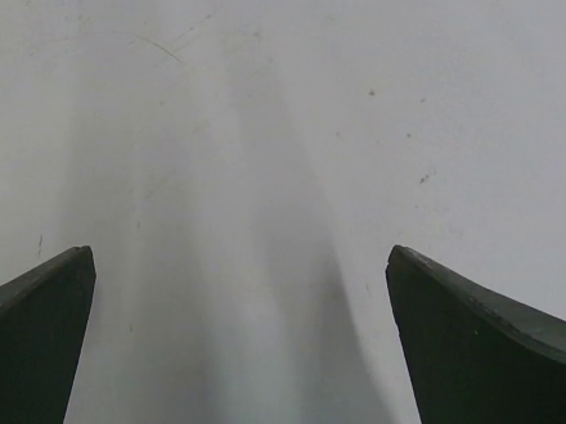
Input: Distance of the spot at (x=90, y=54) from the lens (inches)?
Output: It's 9.3 inches away.
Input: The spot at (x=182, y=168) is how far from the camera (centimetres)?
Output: Roughly 21.3 centimetres from the viewpoint.
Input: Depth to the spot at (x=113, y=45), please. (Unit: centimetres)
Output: 24.1 centimetres, roughly.
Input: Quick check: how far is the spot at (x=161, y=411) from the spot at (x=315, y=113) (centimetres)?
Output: ~14.0 centimetres
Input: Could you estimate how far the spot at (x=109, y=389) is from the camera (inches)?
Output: I'd say 6.8 inches.
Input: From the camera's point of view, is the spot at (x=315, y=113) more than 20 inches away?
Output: no
